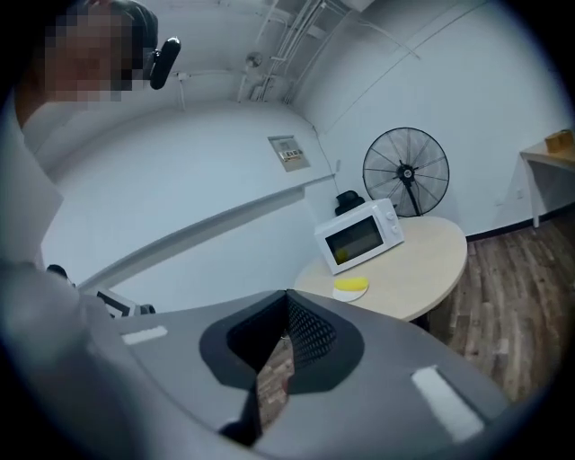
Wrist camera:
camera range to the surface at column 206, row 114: 1253 mm.
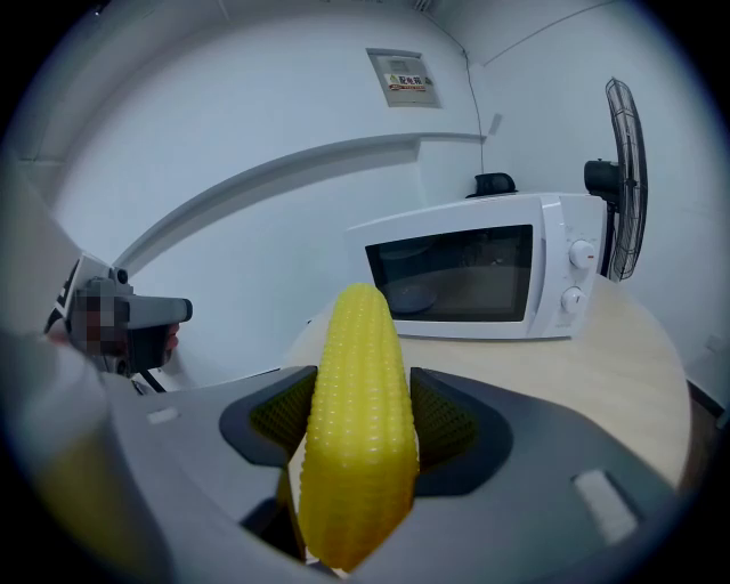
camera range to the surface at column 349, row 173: 1026 mm.
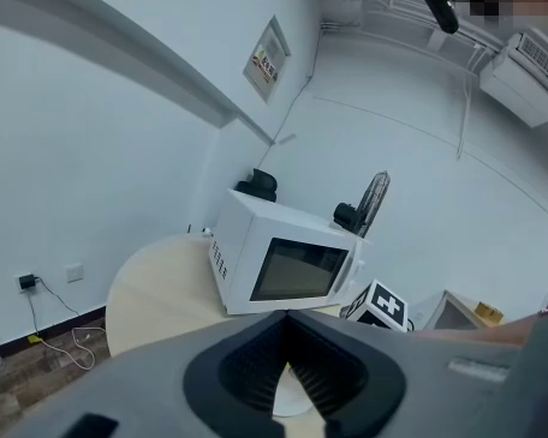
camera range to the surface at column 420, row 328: 1485 mm.
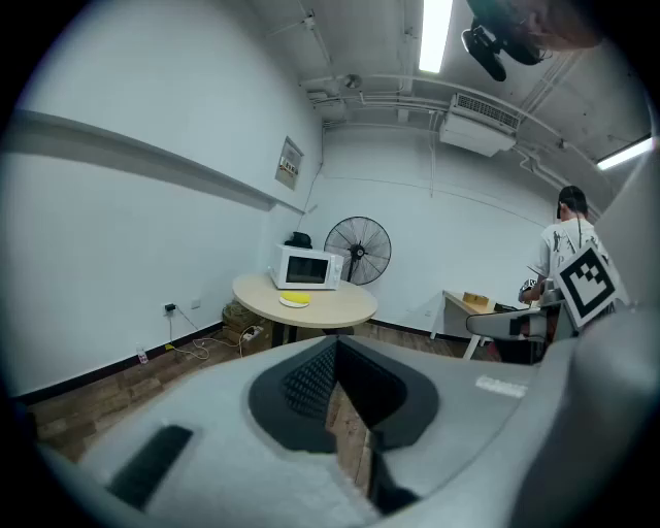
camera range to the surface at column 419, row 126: 1785 mm.
